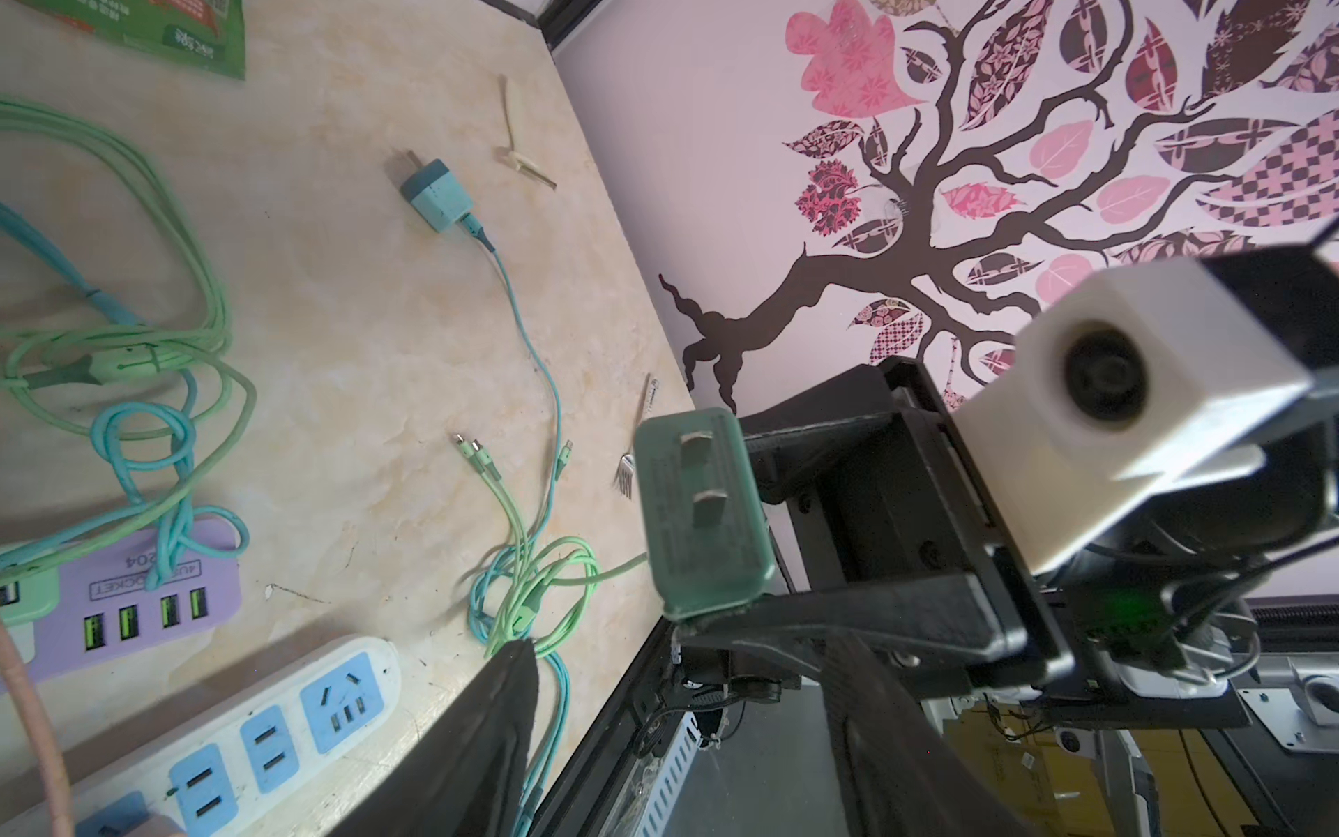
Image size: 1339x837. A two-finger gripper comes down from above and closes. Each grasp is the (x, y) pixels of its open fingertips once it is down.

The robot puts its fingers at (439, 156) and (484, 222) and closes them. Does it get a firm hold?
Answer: No

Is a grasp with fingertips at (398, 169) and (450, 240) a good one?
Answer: Yes

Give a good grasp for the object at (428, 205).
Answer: [[397, 172], [476, 253]]

